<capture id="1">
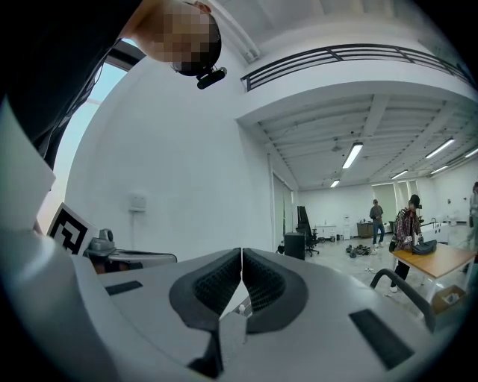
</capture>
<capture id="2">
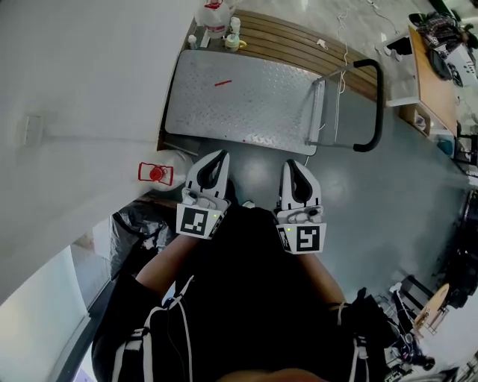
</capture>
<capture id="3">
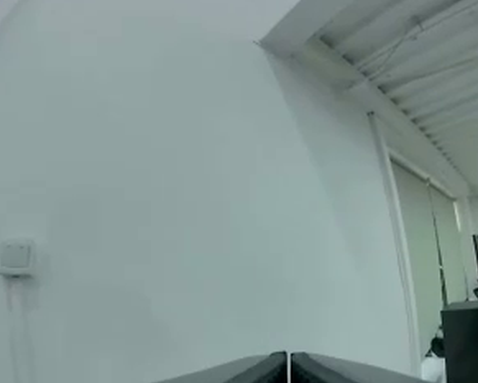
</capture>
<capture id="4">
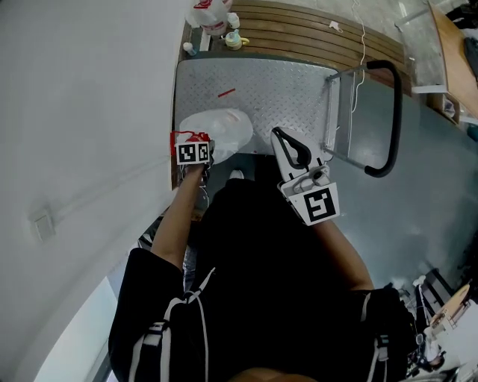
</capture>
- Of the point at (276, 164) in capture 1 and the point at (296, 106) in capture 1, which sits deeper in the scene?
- The point at (276, 164) in capture 1.
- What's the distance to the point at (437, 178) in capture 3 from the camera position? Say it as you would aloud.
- Two hundred eighty-four centimetres.
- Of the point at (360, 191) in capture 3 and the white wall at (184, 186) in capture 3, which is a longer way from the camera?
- The point at (360, 191) in capture 3.
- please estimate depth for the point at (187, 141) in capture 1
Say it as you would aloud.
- Seventy-three centimetres.
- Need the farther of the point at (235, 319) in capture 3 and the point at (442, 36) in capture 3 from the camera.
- The point at (442, 36) in capture 3.
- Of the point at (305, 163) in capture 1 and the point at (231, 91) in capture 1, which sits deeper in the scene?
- The point at (305, 163) in capture 1.
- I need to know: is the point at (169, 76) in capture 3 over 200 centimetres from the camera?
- No.
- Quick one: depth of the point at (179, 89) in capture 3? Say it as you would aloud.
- Ninety-one centimetres.
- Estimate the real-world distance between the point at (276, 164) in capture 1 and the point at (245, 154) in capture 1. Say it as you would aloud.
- One hundred forty-nine centimetres.
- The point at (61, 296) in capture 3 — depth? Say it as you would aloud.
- Fifty-three centimetres.
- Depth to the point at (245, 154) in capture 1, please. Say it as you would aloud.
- One hundred forty centimetres.
